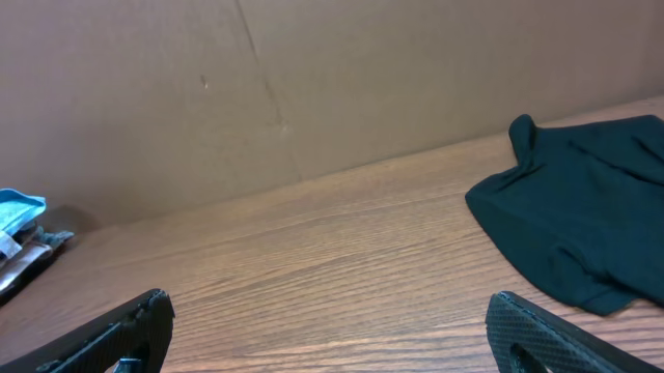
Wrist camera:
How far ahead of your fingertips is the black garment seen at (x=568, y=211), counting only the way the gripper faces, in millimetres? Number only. 240
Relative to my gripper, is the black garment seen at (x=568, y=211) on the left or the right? right
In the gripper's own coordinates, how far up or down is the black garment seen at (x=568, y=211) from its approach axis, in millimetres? down by 101
